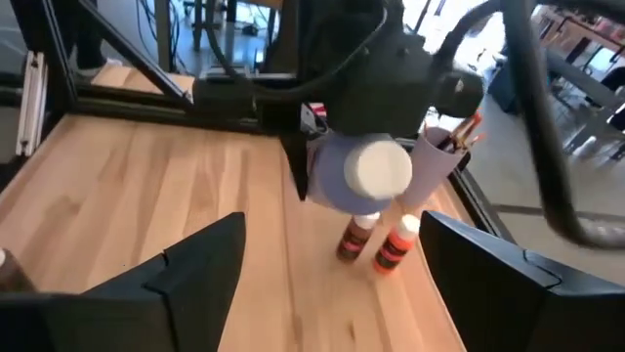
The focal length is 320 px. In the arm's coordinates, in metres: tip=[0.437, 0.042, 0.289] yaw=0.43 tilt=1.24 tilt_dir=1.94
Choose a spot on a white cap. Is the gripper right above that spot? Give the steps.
White cap: at (380, 168)
Where the gripper would land: below the image
Error right in the image ≈ 0.024 m
Error up in the image ≈ 0.045 m
Image right, in the arm's axes = (cos(yaw), sin(yaw)) = (cos(0.43), sin(0.43)) = (0.909, 0.417)
Image up, in the arm's axes = (-sin(yaw), cos(yaw)) = (-0.417, 0.909)
Move = error right · image right + error up · image up = 0.024 · (0.909, 0.417) + 0.045 · (-0.417, 0.909) = (0.003, 0.051) m
Goal = tip + move = (0.437, 0.042) + (0.003, 0.051) = (0.440, 0.093) m
Distance to move = √(0.003² + 0.051²) = 0.051 m
Lined up (within 0.02 m)? 0.051 ≥ 0.02, so no
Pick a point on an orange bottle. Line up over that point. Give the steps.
Orange bottle: at (395, 243)
Where the gripper would land: below the image
Error right in the image ≈ 0.138 m
Error up in the image ≈ 0.184 m
Image right, in the arm's axes = (cos(yaw), sin(yaw)) = (cos(0.43), sin(0.43)) = (0.909, 0.417)
Image up, in the arm's axes = (-sin(yaw), cos(yaw)) = (-0.417, 0.909)
Move = error right · image right + error up · image up = 0.138 · (0.909, 0.417) + 0.184 · (-0.417, 0.909) = (0.049, 0.225) m
Goal = tip + move = (0.437, 0.042) + (0.049, 0.225) = (0.486, 0.267) m
Distance to move = √(0.049² + 0.225²) = 0.230 m
Lined up before moving (within 0.02 m)? 0.230 ≥ 0.02, so no
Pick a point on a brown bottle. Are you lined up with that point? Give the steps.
Brown bottle: at (356, 238)
Where the gripper would land: below the image
Error right in the image ≈ 0.088 m
Error up in the image ≈ 0.190 m
Image right, in the arm's axes = (cos(yaw), sin(yaw)) = (cos(0.43), sin(0.43)) = (0.909, 0.417)
Image up, in the arm's axes = (-sin(yaw), cos(yaw)) = (-0.417, 0.909)
Move = error right · image right + error up · image up = 0.088 · (0.909, 0.417) + 0.190 · (-0.417, 0.909) = (0.001, 0.209) m
Goal = tip + move = (0.437, 0.042) + (0.001, 0.209) = (0.438, 0.251) m
Distance to move = √(0.001² + 0.209²) = 0.209 m
Lined up (within 0.02 m)? 0.209 ≥ 0.02, so no
